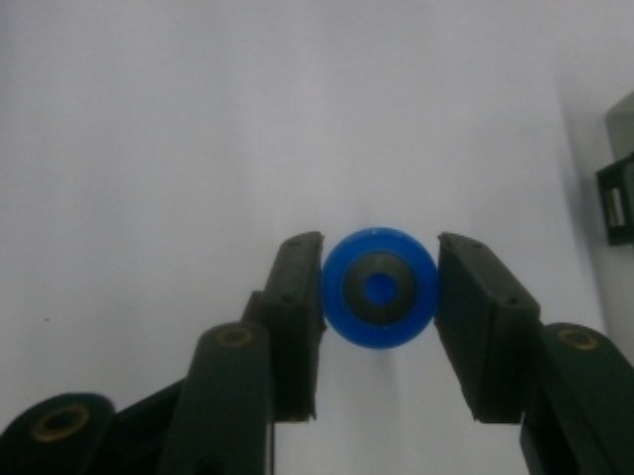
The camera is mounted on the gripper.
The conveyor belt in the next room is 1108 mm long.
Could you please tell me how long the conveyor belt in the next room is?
It is 1108 mm long.
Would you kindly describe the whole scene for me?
The view looks down on a plain, pale surface, with the dark fingers of a gripper reaching in from the bottom. Between the fingertips is a round blue object with a dark ring and a blue centre. Part of a grey and black object can be seen at the right edge.
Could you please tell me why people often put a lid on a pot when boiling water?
A lid keeps the heat in, so the water boils sooner.
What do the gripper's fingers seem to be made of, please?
They seem to be made of dark plastic.
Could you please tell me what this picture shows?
A dark two-fingered gripper is holding a round blue object with a dark ring in its middle above a pale surface.
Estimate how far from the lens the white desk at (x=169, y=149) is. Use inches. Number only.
6.1
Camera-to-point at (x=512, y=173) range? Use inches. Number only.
5.9
